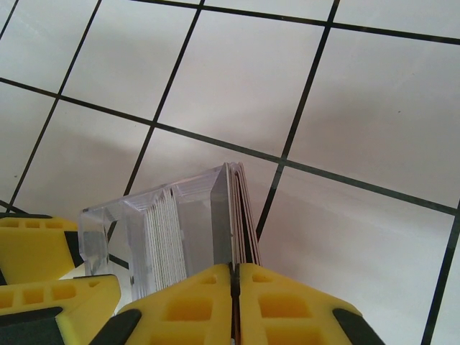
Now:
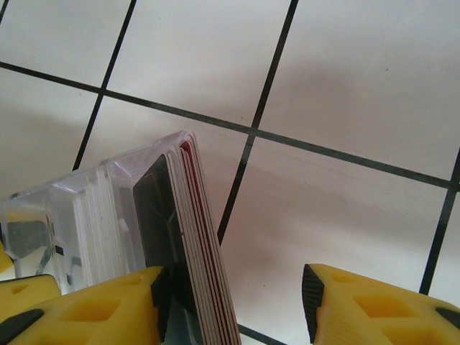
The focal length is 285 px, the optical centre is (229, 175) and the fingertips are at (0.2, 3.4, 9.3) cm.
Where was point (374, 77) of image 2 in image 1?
[386, 118]
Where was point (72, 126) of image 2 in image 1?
[127, 152]
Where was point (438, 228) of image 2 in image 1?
[446, 252]
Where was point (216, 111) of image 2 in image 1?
[251, 143]
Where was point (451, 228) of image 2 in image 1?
[458, 252]
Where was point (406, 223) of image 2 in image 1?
[417, 245]
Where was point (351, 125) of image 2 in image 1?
[368, 158]
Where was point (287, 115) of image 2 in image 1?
[312, 148]
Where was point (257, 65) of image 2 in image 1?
[286, 107]
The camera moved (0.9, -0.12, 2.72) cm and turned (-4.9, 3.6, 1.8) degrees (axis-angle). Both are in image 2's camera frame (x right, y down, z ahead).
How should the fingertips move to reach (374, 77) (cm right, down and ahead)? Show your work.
Match in image 1: (386, 118)
Lens distortion: small
With the camera's turn undone = (386, 118) rotated by (4.9, -3.6, -1.8) degrees = (364, 90)
Disparity in y = 90 - 77 = 13 px
Pixels from centre = 90 - 175 = -85 px
Depth = (focal length * move down - pixels from centre * move ahead) / disparity = (285 * (-0.12) - (-85) * 2.72) / 13 = (-34.2 - (-231.2)) / 13 = 197 / 13 = 15.2 cm
Right of the camera = (x - centre x) * depth / focal length = (374 - 229) * 15.2 / 285 = 7.7 cm
Down from the camera = (y - centre y) * depth / focal length = (77 - 175) * 15.2 / 285 = -5.2 cm
Offset = (right, down, depth) - fingertips = (7.7, -5.2, 15.2) - (0.2, 3.4, 9.3) = (7.5, -8.6, 5.9) cm
Between the fingers? no
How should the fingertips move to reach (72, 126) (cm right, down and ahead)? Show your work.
Match in image 1: (127, 152)
Lens distortion: small
With the camera's turn undone = (127, 152) rotated by (4.9, -3.6, -1.8) degrees = (104, 130)
Disparity in x = 104 - 72 = 32 px
Pixels from centre = 104 - 229 = -125 px
Depth = (focal length * move right - pixels from centre * move ahead) / disparity = (285 * 0.9 - (-125) * 2.72) / 32 = (256.5 - (-340)) / 32 = 596.5 / 32 = 18.6 cm
Right of the camera ≈ -10.4 cm
Down from the camera ≈ -3.3 cm
Offset = (right, down, depth) - fingertips = (-10.4, -3.3, 18.6) - (0.2, 3.4, 9.3) = (-10.6, -6.7, 9.3) cm
Between the fingers? no
